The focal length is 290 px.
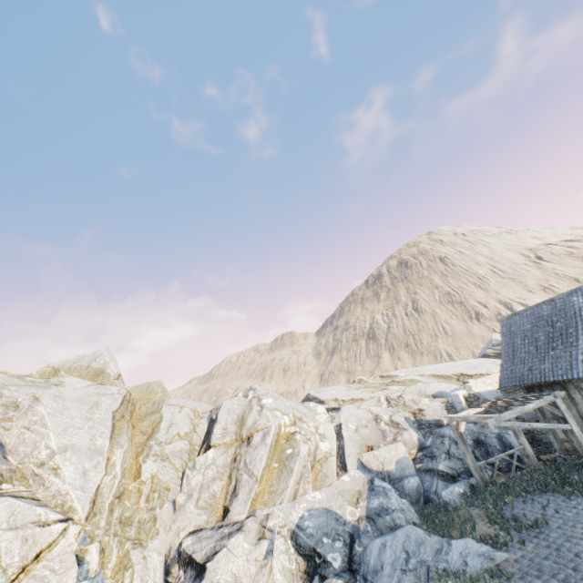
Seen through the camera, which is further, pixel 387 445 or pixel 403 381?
pixel 403 381

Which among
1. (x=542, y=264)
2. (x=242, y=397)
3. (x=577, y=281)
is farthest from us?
(x=542, y=264)

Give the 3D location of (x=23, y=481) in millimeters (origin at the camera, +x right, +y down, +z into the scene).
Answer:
(-10210, 7228, 11094)

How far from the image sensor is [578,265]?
6169 cm

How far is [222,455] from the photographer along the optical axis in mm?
14586

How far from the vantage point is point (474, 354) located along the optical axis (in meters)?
54.0

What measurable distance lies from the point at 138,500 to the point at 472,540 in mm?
12711

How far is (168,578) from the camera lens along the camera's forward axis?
10.5 metres

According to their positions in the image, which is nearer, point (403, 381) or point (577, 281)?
point (403, 381)

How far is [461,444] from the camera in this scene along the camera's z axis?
41.9 ft

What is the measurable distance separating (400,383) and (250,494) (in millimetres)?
21568

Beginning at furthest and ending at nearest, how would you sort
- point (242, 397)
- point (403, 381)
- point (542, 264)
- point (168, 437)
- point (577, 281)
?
point (542, 264) > point (577, 281) > point (403, 381) > point (242, 397) > point (168, 437)

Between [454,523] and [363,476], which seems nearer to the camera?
[454,523]

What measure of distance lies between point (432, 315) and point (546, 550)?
224 feet

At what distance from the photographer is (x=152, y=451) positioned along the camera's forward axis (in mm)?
14664

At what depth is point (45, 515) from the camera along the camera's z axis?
1010 centimetres

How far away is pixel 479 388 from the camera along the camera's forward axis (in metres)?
23.5

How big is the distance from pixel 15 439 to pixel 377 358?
68.8 m

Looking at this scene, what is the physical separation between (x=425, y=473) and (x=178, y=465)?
1235 cm

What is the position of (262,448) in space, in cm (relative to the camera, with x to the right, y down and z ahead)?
(-137, 750, 1392)

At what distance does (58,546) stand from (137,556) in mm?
2578

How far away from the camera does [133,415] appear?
16984mm

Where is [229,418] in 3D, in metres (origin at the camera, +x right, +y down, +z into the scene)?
(-3.55, 7.23, 16.59)
